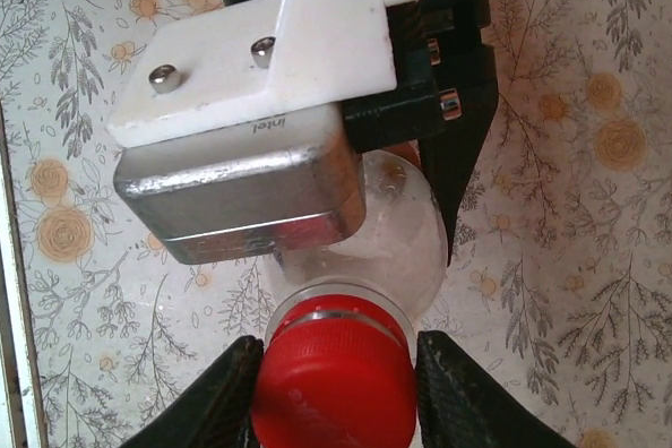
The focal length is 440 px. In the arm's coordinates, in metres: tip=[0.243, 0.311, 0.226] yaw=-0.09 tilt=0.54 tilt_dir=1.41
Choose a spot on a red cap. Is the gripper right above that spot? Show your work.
Red cap: pixel (330, 388)
Going straight down, the gripper lands at: (341, 353)
Error right in the image ≈ -0.003 m
Error up in the image ≈ -0.001 m
Image right, in the arm's axes = (cos(yaw), sin(yaw)) = (cos(-0.09), sin(-0.09)) = (0.996, -0.090)
Image up, in the arm's axes = (-sin(yaw), cos(yaw)) = (0.090, 0.996)
Move = error right × image right + error up × image up = -0.003 × (0.996, -0.090) + (-0.001) × (0.090, 0.996) = (-0.003, -0.001) m
Target = tip + move = (0.243, 0.311) + (-0.003, -0.001) = (0.240, 0.310) m
Distance to move = √((-0.003)² + (-0.001)²) = 0.003 m
Lined up (within 0.02 m)? 0.003 < 0.02, so yes
